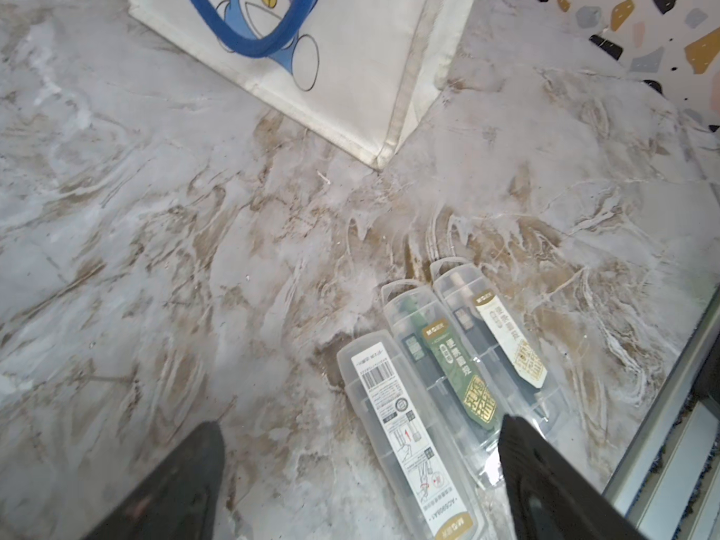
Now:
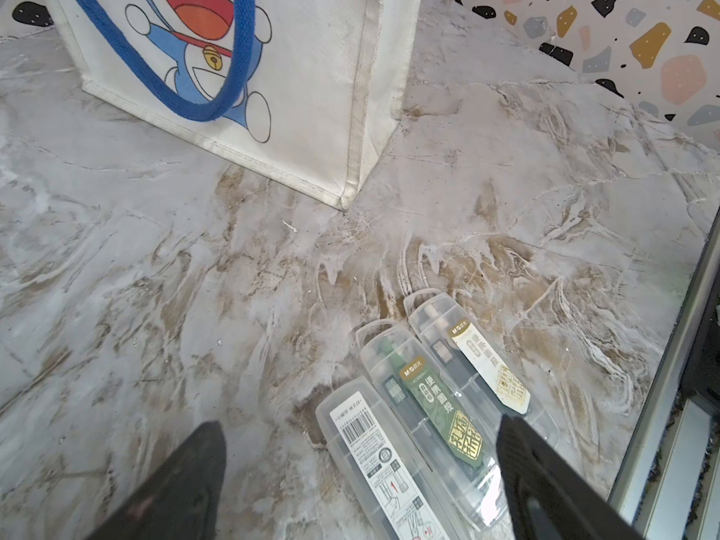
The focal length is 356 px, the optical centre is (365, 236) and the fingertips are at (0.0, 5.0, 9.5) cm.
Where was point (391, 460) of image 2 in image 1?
[407, 410]
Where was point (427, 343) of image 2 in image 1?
[450, 308]
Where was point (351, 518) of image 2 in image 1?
[361, 459]
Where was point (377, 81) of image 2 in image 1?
[435, 38]
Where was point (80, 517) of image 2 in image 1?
[106, 417]
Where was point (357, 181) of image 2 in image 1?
[396, 142]
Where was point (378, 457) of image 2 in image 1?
[395, 406]
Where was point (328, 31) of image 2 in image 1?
out of view
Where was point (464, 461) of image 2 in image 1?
[476, 422]
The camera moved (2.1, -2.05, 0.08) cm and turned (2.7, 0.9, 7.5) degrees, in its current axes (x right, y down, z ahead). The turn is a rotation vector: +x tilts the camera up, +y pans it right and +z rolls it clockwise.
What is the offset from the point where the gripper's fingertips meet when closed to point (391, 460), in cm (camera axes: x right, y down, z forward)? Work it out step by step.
In image 1: (407, 410)
Lens distortion: small, but non-square pixels can throw off triangulation
Estimated depth ≈ 22.6 cm
Right of the camera ≈ 1.7 cm
Down from the camera ≈ 13.3 cm
From the fingertips = (right, down, depth) − fingertips = (1.7, 13.3, 22.6) − (0.0, 5.0, 9.5) = (1.7, 8.3, 13.1) cm
Between the fingers? no
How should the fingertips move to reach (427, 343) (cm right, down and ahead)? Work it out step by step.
In image 1: (450, 308)
Lens distortion: small, but non-square pixels can throw off triangulation
Estimated depth ≈ 26.9 cm
Right of the camera ≈ 4.7 cm
Down from the camera ≈ 7.5 cm
From the fingertips = (right, down, depth) − fingertips = (4.7, 7.5, 26.9) − (0.0, 5.0, 9.5) = (4.7, 2.5, 17.4) cm
Between the fingers? no
